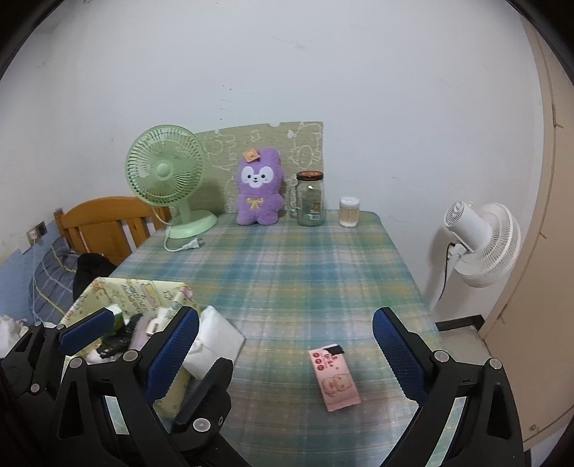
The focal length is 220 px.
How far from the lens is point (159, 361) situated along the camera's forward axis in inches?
2.64

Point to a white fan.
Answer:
(481,244)

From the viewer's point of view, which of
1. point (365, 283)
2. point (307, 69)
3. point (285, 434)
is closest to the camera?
point (285, 434)

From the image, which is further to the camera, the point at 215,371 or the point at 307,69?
the point at 307,69

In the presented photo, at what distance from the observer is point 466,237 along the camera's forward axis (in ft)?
1.608

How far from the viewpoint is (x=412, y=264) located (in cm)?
76.4

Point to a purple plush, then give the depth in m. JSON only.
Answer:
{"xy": [258, 187], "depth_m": 0.580}

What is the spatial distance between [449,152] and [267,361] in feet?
2.578

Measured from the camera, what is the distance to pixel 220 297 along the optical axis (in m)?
0.378

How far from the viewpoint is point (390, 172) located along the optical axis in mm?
608

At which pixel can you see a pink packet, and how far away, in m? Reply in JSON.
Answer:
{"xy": [335, 377], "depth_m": 0.226}

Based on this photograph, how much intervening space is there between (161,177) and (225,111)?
286mm

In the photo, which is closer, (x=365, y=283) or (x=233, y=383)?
(x=233, y=383)

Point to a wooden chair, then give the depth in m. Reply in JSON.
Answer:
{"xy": [107, 223], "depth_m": 0.767}

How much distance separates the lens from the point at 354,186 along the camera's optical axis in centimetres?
64.5

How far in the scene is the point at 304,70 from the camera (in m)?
0.480

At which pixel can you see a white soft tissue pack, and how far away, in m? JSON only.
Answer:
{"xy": [215, 341], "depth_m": 0.239}

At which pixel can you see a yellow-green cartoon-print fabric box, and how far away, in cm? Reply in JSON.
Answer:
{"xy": [143, 287], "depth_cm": 26.5}

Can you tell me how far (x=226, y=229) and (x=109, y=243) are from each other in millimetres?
719

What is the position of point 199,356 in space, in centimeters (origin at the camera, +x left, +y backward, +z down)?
(9.5, -21.1, 12.2)

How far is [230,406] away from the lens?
83 mm

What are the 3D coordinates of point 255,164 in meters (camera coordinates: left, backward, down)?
(0.084, -0.589, -0.232)

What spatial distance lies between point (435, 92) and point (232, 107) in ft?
2.117
